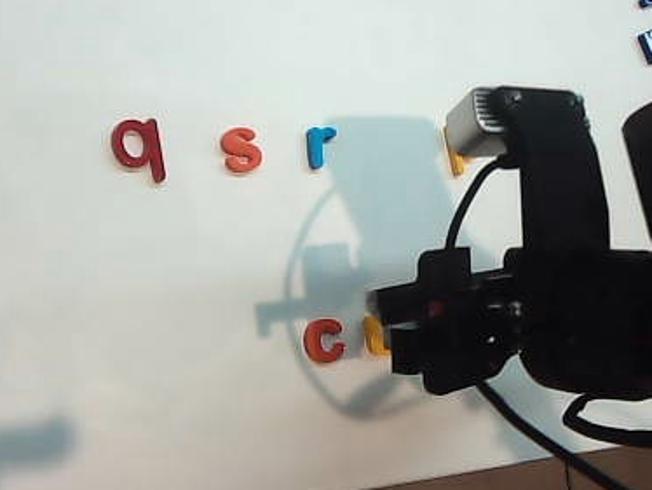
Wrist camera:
Question: The point at (108, 114) and the point at (536, 393): which one is nearer to the camera?
Answer: point at (108, 114)

Question: The point at (344, 60) and the point at (427, 292): which one is nearer to the camera?
Answer: point at (427, 292)

Question: How far is the point at (278, 23) from the point at (344, 60) in centimetres? A rough figure will do. Number only.
Answer: 4

Question: From where this photo was taken, how far away is the point at (222, 281) in centimetres? A rough figure will do. Number only.
Answer: 41

